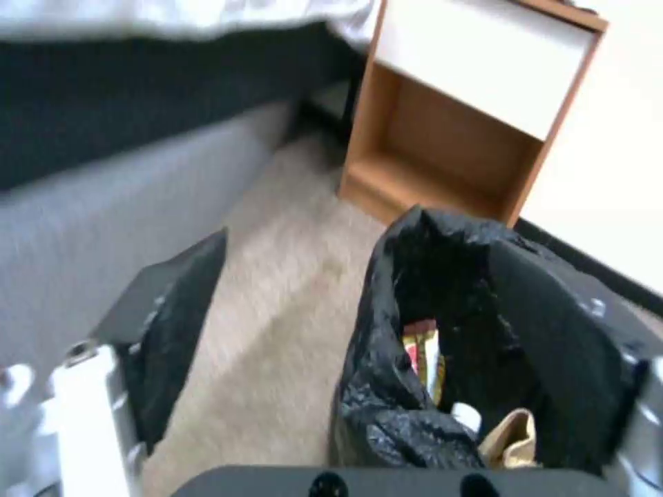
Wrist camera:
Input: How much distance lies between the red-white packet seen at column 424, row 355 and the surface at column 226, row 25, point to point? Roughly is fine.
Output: 384mm
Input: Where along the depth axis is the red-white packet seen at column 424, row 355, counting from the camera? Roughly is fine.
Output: 367mm
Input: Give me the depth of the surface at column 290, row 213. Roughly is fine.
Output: 798mm
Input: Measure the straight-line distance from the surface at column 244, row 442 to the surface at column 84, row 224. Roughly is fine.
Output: 267mm
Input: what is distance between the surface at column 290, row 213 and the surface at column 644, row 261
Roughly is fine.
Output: 950mm
